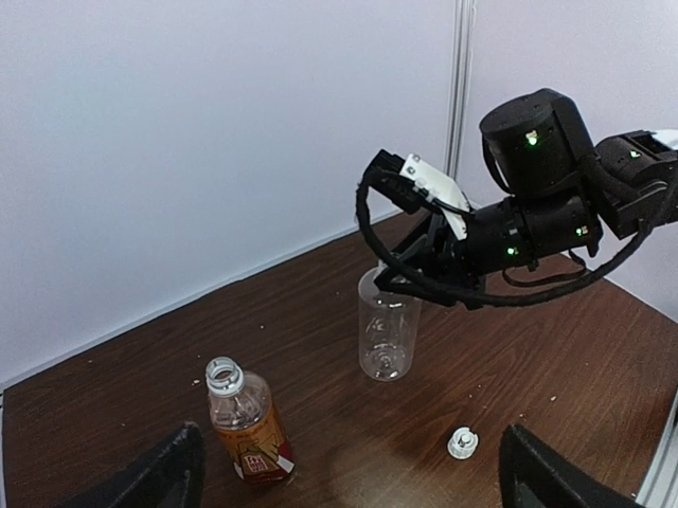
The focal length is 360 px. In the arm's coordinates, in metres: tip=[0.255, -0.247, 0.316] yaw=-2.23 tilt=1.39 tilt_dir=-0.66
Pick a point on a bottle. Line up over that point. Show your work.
Bottle: at (246, 418)
Going straight down, the gripper lands: below the picture
Gap right in the picture ≈ -0.090 m
Gap up in the picture ≈ 0.102 m
Picture right, in the arm's axes = (cos(yaw), sin(yaw)) = (cos(-2.23), sin(-2.23)) = (-0.612, -0.790)
Picture up, in the arm's axes = (-sin(yaw), cos(yaw)) = (0.790, -0.612)
Move = gap right × picture right + gap up × picture up = -0.090 × (-0.612, -0.790) + 0.102 × (0.790, -0.612) = (0.136, 0.009) m
Goal = tip + move = (0.255, -0.247) + (0.136, 0.009) = (0.391, -0.238) m
Length of the move = √(0.136² + 0.009²) = 0.136 m
Lined up already (within 0.02 m)? 0.136 ≥ 0.02, so no
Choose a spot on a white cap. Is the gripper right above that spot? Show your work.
White cap: at (462, 443)
Going straight down, the gripper lands: below the picture
Gap right in the picture ≈ 0.123 m
Gap up in the picture ≈ 0.135 m
Picture right, in the arm's axes = (cos(yaw), sin(yaw)) = (cos(-2.23), sin(-2.23)) = (-0.612, -0.790)
Picture up, in the arm's axes = (-sin(yaw), cos(yaw)) = (0.790, -0.612)
Move = gap right × picture right + gap up × picture up = 0.123 × (-0.612, -0.790) + 0.135 × (0.790, -0.612) = (0.031, -0.180) m
Goal = tip + move = (0.255, -0.247) + (0.031, -0.180) = (0.286, -0.427) m
Length of the move = √(0.031² + (-0.180)²) = 0.183 m
Lined up (within 0.02 m)? 0.183 ≥ 0.02, so no
